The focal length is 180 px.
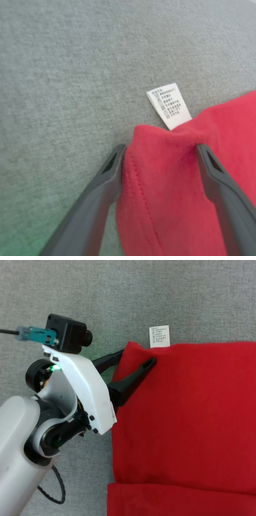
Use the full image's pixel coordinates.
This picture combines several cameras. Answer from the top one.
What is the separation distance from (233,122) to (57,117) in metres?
0.124

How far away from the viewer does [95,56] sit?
0.112 meters

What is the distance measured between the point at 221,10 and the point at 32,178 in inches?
9.67

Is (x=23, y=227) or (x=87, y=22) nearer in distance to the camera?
(x=23, y=227)

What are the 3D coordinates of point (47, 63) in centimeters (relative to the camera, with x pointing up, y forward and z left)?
(3.5, 10.2, 4.3)

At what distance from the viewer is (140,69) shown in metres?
0.120

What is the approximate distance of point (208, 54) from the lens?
150 mm

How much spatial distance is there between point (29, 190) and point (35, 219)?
0.042 feet

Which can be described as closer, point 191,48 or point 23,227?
point 23,227

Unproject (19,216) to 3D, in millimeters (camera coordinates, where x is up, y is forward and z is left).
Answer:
(-38, 81, 45)

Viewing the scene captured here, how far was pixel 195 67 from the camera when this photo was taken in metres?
0.140

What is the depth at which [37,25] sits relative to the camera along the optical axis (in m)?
0.107

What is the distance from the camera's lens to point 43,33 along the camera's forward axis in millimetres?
106

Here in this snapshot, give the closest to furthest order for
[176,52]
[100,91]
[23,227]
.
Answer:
1. [23,227]
2. [100,91]
3. [176,52]

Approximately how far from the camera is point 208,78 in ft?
0.468

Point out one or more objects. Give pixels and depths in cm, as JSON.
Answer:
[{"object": "label", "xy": [168, 105], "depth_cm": 12.0}]

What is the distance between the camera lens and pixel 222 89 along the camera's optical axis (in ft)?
0.476
